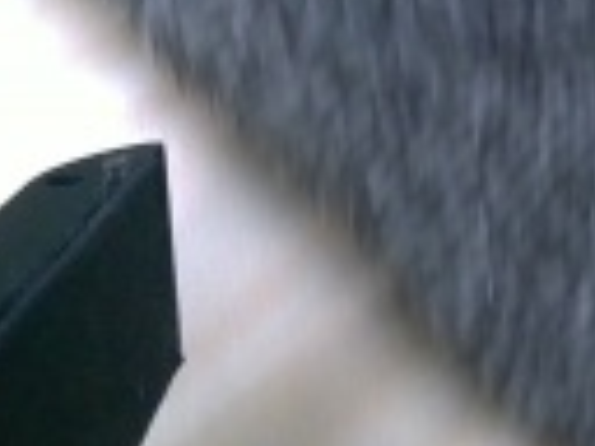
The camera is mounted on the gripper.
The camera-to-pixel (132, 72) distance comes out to 14.2 cm.
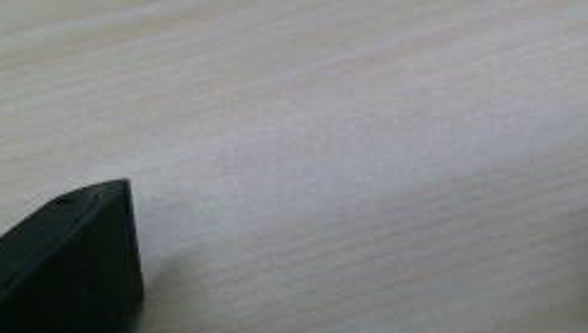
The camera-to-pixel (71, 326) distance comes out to 7.3 cm.
